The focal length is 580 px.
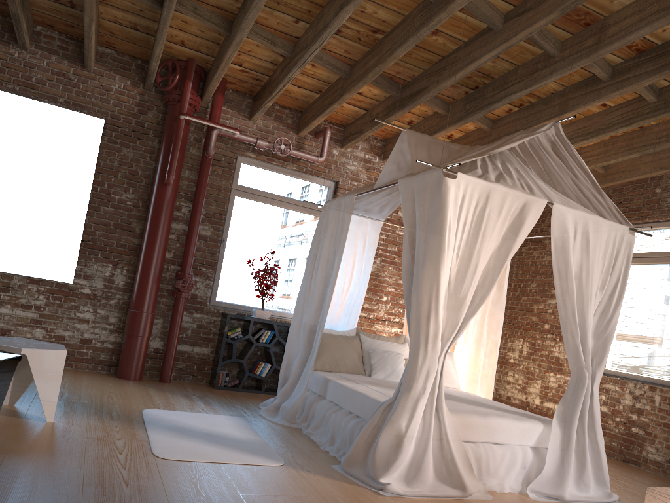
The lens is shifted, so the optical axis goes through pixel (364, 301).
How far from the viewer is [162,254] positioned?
611 centimetres

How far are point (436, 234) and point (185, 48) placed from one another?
370 centimetres

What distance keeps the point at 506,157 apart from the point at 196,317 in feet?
12.6

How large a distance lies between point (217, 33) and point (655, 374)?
18.5 ft

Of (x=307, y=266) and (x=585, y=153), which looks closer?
(x=307, y=266)

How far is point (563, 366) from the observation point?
23.9ft

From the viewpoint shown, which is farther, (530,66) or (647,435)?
(647,435)

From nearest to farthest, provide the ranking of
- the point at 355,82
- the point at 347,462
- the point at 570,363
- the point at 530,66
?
the point at 347,462 → the point at 570,363 → the point at 530,66 → the point at 355,82

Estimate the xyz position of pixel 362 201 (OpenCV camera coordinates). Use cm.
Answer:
(-1, -99, 569)

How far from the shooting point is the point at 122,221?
6189 mm

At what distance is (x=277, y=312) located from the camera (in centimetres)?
703

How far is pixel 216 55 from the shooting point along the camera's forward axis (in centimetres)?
581

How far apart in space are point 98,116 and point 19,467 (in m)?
4.47

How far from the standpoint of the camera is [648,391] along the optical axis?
20.1ft

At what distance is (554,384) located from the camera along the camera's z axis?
7347mm

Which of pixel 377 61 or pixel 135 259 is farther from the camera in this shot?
pixel 135 259

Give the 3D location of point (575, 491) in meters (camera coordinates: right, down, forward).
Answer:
(1.57, 1.40, 4.27)

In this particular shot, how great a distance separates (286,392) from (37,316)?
9.03ft

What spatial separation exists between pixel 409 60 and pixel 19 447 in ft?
14.4

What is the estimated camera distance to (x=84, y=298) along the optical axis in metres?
6.07

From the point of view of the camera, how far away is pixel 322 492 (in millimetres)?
3360

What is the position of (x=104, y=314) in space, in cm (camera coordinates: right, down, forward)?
(-276, 13, 615)

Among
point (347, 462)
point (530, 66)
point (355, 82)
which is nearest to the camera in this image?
point (347, 462)
